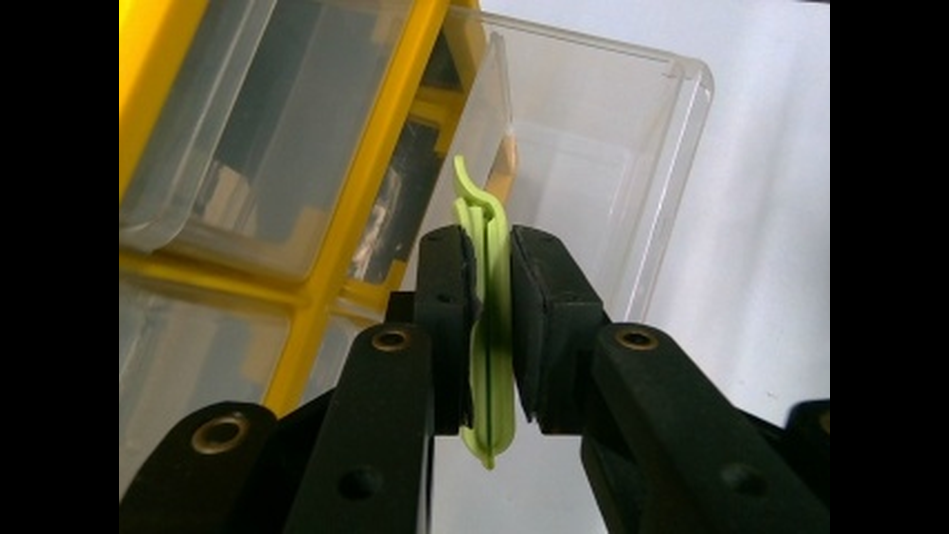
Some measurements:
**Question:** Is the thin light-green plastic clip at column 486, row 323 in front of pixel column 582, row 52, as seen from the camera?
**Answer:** Yes.

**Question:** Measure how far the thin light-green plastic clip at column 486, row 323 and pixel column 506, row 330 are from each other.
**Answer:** 0.004 meters.

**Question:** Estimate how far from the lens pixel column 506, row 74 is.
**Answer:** 0.206 meters.

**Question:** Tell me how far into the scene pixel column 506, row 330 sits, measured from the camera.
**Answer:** 0.099 meters.

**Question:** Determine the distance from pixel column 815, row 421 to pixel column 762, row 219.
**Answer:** 0.322 meters.

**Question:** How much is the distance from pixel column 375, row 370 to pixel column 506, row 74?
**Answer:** 0.171 meters.

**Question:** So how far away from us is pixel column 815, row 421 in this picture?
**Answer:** 0.063 meters.

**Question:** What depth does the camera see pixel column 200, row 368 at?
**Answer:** 0.125 meters.

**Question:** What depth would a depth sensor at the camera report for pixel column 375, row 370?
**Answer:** 0.067 meters.

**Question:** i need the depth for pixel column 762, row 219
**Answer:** 0.340 meters.

